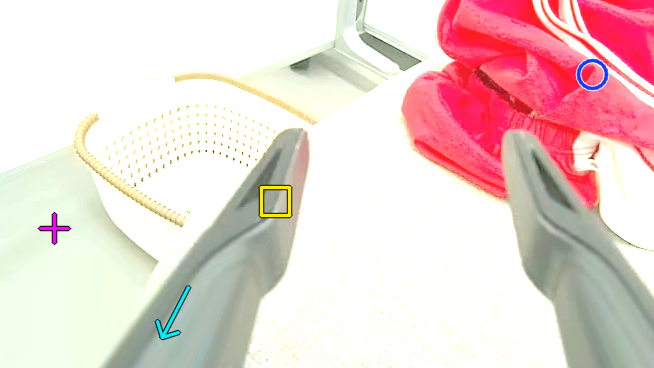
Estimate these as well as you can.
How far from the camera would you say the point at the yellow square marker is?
Roughly 8.7 centimetres

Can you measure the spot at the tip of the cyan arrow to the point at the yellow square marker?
Roughly 2.8 centimetres

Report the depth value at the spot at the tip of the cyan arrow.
Roughly 6.8 centimetres

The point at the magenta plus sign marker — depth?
Roughly 66.7 centimetres

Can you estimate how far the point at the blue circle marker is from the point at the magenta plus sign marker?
Roughly 65.5 centimetres

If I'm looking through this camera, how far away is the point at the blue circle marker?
Roughly 23.3 centimetres

